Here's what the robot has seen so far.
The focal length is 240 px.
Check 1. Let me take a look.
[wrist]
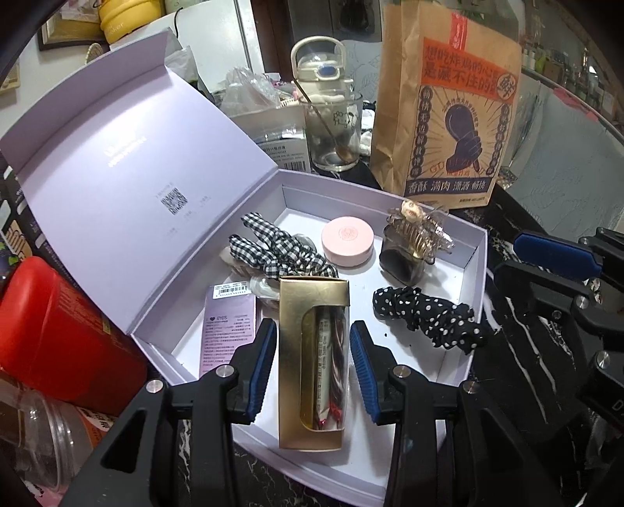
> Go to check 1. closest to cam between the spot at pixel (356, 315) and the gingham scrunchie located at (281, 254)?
the gingham scrunchie located at (281, 254)
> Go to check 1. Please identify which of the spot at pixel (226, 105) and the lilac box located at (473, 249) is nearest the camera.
the lilac box located at (473, 249)
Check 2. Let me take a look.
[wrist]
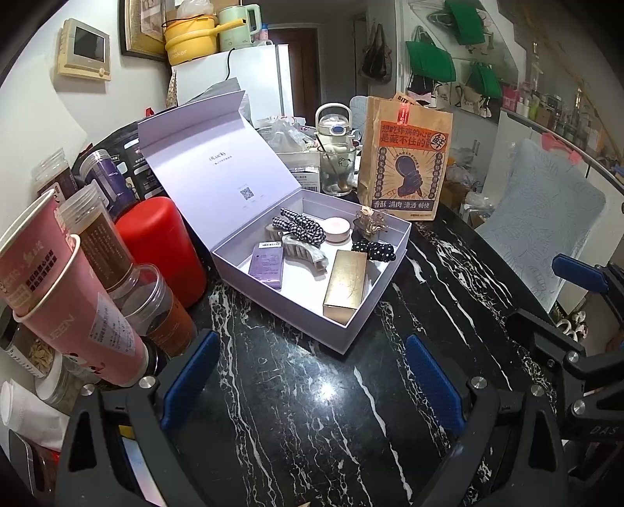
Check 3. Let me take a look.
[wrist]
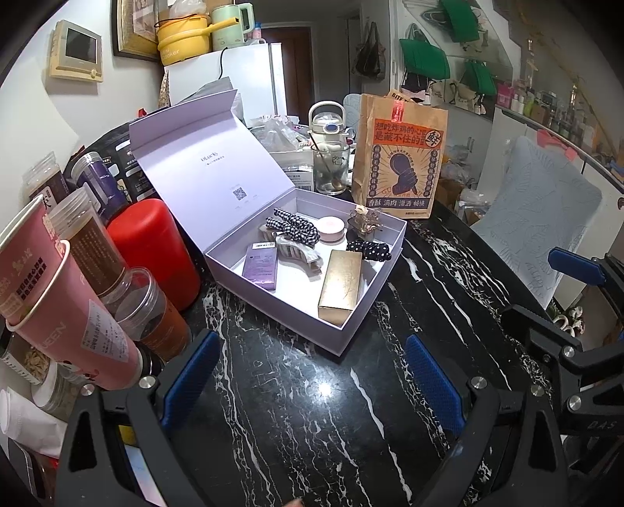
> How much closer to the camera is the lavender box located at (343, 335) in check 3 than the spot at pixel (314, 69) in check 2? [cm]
262.7 cm
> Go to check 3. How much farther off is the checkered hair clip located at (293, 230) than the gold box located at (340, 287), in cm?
about 6.2 cm
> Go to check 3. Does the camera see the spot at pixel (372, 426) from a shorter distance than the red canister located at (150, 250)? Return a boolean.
true
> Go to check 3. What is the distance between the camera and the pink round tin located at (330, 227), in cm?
about 40.5 cm
